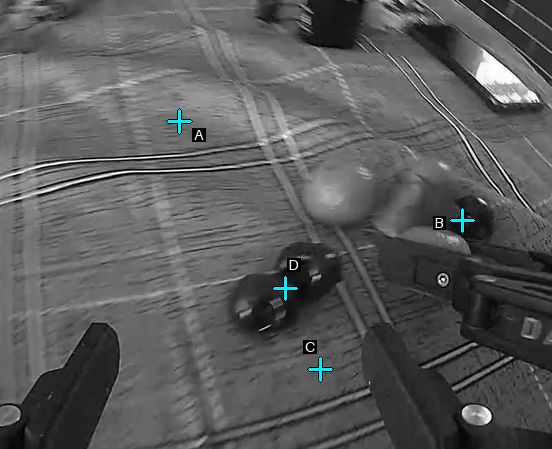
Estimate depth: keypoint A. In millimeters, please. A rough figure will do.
around 255 millimetres
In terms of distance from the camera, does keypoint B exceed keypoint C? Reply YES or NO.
YES
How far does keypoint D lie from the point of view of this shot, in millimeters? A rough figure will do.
around 171 millimetres
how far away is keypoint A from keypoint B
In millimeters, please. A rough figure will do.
around 179 millimetres
